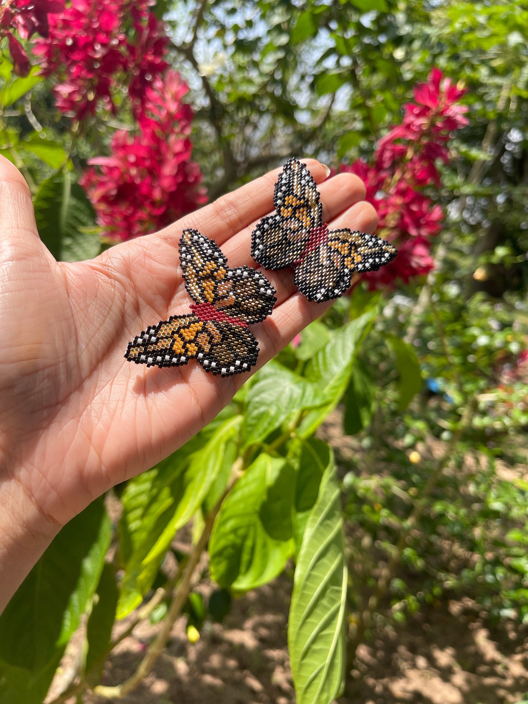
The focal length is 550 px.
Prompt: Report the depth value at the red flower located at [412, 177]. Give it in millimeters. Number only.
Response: 302

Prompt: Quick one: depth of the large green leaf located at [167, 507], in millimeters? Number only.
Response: 279

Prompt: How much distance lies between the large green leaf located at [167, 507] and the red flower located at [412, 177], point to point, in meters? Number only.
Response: 0.218

